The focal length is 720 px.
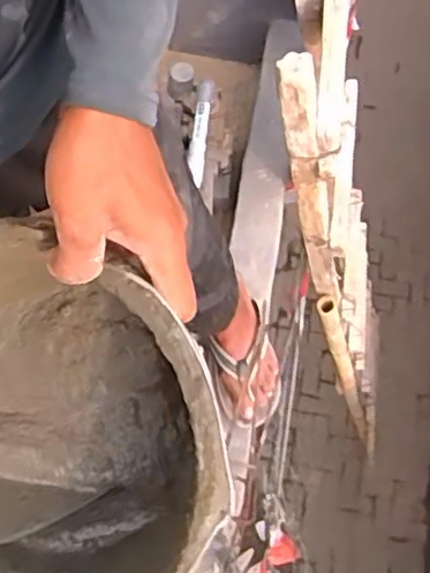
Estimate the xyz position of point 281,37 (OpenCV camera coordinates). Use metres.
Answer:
(0.143, -0.539, 1.490)

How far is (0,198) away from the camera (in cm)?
51.6

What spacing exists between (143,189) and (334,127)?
895 mm

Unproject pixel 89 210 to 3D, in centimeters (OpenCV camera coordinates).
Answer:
(-6.3, -3.9, 35.2)

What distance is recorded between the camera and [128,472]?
0.508m

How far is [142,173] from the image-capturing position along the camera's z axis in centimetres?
37.0

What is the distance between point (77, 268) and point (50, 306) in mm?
156

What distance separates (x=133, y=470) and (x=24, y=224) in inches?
7.66

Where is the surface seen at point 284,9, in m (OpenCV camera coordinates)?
(0.145, -0.585, 1.449)

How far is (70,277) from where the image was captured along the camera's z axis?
384 millimetres

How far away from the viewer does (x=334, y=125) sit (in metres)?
1.201

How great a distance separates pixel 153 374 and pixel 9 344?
0.109 metres

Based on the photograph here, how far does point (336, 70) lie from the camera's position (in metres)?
1.212

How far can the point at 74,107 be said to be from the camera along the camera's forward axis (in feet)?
1.157

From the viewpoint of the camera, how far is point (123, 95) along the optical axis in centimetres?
36.1

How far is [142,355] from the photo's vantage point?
50.8 cm

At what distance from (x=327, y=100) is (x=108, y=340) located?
0.807m
